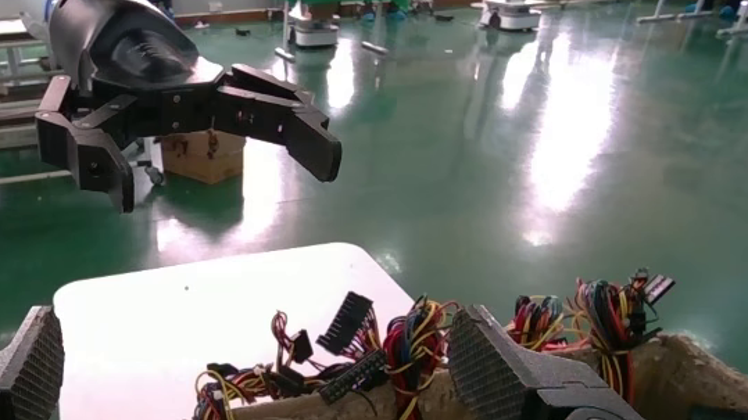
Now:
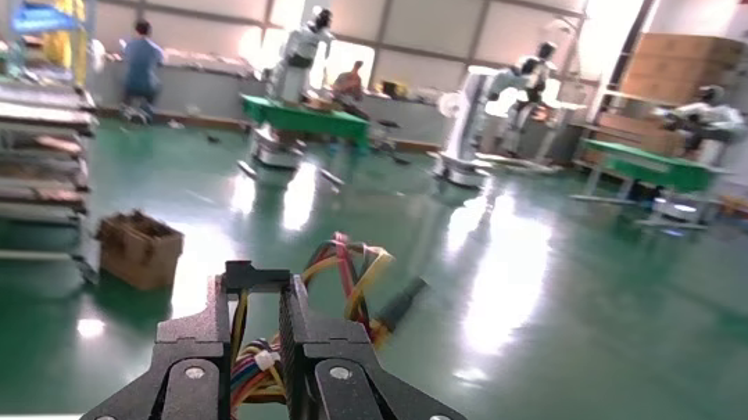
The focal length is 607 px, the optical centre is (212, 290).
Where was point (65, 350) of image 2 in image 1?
[155, 248]
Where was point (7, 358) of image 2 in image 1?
[102, 264]
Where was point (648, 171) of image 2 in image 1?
out of view
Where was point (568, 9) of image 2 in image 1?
out of view
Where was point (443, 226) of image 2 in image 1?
[498, 79]
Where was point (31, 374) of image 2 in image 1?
hidden
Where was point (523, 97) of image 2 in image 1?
out of view
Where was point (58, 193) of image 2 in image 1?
hidden
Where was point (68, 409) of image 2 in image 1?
hidden
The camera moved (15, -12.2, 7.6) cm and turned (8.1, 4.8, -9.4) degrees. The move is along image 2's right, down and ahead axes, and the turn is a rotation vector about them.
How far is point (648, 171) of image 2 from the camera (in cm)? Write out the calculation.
Match in image 1: out of view, so can't triangulate
Depth by eye ≈ 707.6 cm
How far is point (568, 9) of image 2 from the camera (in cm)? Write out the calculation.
Match in image 1: out of view, so can't triangulate
Depth by eye ≈ 883.2 cm
